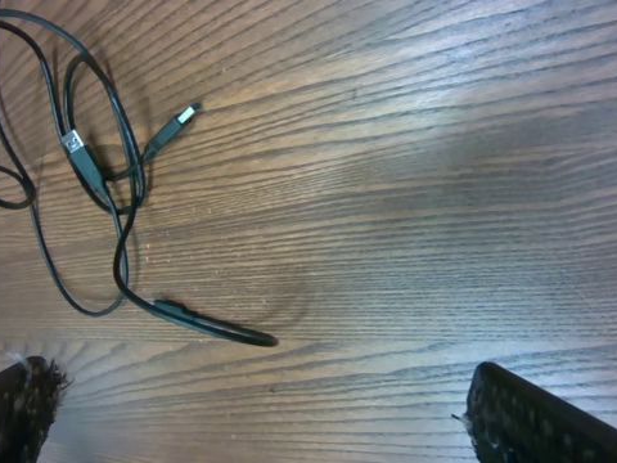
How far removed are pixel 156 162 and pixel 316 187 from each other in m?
0.116

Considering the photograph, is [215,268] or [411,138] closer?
[411,138]

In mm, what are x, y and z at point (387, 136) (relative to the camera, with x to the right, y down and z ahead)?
(40, -49, 220)

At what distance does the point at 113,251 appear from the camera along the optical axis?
314 mm

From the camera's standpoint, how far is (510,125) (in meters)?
0.199

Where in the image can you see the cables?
(81,153)

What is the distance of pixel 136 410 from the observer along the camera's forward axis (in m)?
0.357

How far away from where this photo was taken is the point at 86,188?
303 millimetres

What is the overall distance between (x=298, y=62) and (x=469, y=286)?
149mm

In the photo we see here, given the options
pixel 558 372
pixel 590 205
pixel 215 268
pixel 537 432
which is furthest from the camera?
pixel 215 268

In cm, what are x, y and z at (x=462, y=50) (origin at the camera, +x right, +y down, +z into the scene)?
(7.0, -8.3, 19.8)

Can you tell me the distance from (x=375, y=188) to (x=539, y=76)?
0.087 meters

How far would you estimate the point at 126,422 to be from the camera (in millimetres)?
368

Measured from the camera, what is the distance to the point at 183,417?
0.337 metres

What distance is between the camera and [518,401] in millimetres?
81

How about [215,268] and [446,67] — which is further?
[215,268]

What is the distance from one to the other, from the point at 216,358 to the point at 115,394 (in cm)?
13.3

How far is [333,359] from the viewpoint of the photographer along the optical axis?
26.8 cm
